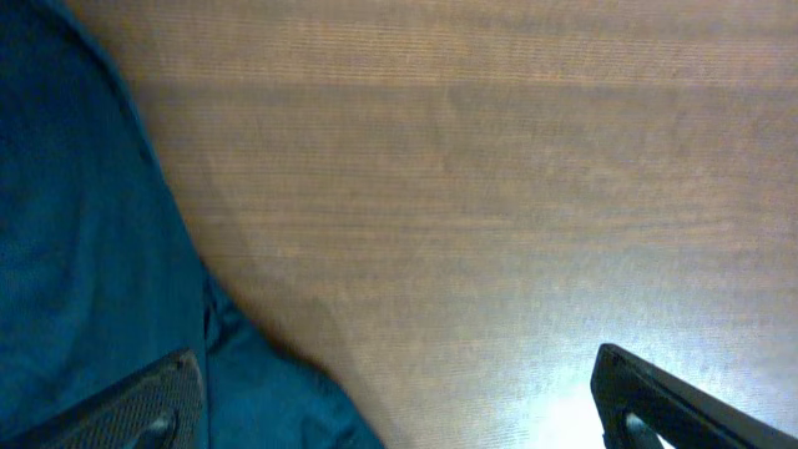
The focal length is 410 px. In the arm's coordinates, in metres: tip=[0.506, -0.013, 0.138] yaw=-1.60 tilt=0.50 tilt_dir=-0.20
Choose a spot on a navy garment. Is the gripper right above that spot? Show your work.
Navy garment: at (115, 299)
Going straight down, the gripper lands at: (375, 290)
Gap right in the picture: about -0.133 m
Gap up in the picture: about -0.002 m
Picture right, in the arm's axes = (cos(yaw), sin(yaw)) = (cos(-1.60), sin(-1.60)) = (-0.029, -1.000)
Picture up, in the arm's axes = (-sin(yaw), cos(yaw)) = (1.000, -0.029)
Move = gap right * picture right + gap up * picture up = -0.133 * (-0.029, -1.000) + (-0.002) * (1.000, -0.029) = (0.002, 0.133) m
Target = tip + move = (0.506, -0.013) + (0.002, 0.133) = (0.508, 0.120) m
Length of the move = sqrt(0.002^2 + 0.133^2) = 0.133 m
Lined up (within 0.02 m)? 0.133 >= 0.02, so no
